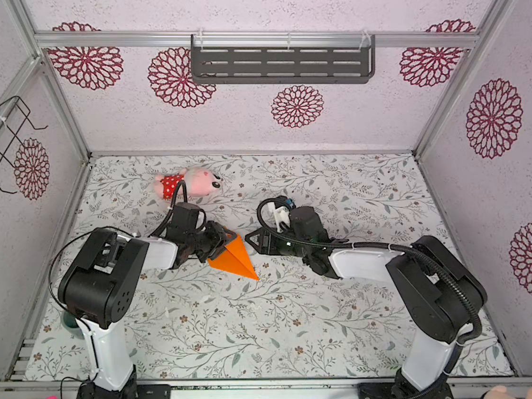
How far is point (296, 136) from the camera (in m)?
1.248
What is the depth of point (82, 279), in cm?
51.9
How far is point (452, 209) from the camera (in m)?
1.139
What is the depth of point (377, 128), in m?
1.221
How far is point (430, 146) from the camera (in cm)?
123.2
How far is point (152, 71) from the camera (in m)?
1.045
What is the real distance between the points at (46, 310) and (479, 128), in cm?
126.4
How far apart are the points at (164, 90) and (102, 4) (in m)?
0.283
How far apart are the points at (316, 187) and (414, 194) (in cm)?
31.1
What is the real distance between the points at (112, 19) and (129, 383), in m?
0.856
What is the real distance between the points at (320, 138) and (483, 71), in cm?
49.8
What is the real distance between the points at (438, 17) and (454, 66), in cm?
17.7
